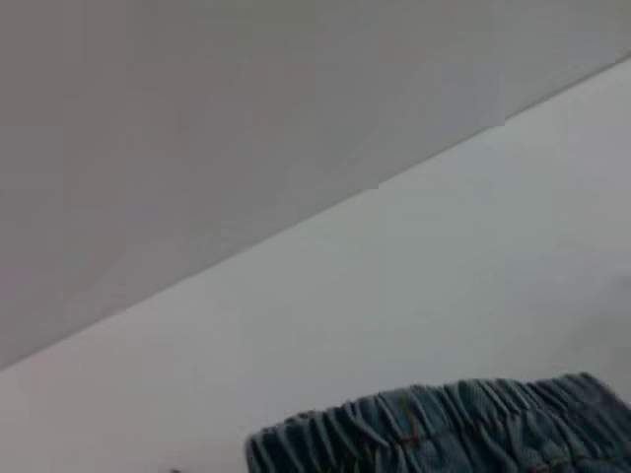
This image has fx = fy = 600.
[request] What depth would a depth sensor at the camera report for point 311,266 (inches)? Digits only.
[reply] 15.9
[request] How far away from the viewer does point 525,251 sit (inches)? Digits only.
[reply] 15.5
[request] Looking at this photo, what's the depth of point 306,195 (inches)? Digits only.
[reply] 17.1
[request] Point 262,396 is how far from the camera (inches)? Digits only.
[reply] 12.6
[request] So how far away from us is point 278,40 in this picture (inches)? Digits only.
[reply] 14.2
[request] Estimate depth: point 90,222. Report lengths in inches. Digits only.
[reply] 13.5
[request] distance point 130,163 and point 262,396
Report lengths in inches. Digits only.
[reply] 5.9
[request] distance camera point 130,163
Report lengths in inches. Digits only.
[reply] 13.4
